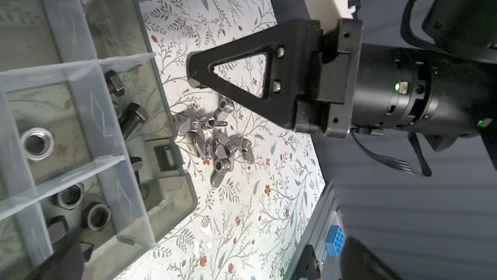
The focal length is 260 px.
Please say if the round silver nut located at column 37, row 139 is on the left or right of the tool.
Left
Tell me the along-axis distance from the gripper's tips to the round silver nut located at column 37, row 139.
11.6cm
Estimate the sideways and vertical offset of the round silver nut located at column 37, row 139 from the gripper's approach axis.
Left: 13.7cm, down: 2.9cm
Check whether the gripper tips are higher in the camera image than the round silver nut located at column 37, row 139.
No
